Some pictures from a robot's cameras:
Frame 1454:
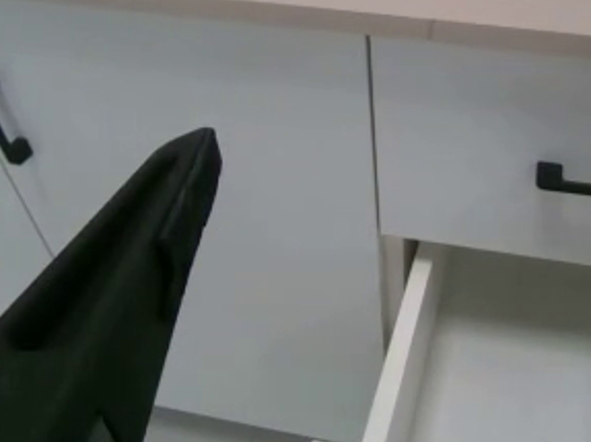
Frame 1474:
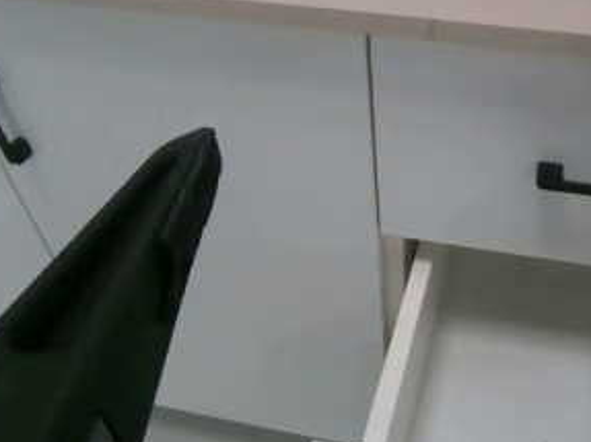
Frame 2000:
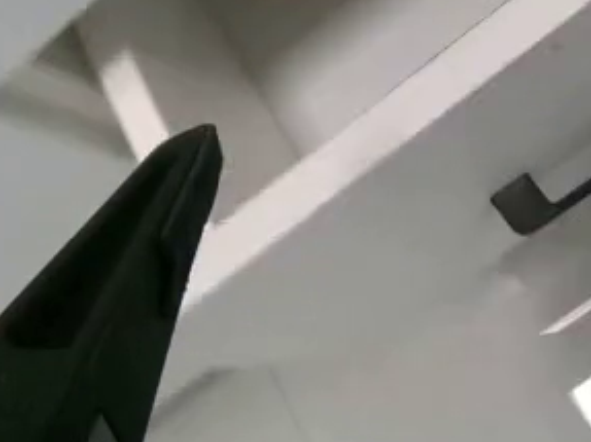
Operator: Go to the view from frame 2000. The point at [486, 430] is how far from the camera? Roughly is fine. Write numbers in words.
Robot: Twenty-seven inches.
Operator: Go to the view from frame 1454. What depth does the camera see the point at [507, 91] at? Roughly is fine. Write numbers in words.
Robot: Nineteen inches.
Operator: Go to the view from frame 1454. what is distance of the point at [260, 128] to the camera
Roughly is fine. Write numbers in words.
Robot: Twenty-three inches.
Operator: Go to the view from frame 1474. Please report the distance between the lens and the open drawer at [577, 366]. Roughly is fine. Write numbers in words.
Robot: Twenty-seven inches.
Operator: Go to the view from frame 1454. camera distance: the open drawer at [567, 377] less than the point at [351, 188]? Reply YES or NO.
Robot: NO.
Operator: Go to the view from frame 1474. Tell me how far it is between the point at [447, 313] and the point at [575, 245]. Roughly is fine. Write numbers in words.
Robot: Nine inches.
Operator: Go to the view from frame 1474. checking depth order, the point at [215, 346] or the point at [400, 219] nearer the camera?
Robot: The point at [400, 219].
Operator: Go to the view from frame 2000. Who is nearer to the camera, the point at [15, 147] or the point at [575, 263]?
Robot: The point at [15, 147].
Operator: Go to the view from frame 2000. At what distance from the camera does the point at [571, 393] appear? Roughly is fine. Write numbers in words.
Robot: Twenty-six inches.
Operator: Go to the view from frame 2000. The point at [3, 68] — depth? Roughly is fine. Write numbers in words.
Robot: Eleven inches.
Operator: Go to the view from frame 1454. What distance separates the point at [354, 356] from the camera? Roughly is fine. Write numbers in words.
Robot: Thirty-one inches.
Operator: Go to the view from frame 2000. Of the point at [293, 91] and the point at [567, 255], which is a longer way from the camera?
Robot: The point at [567, 255].
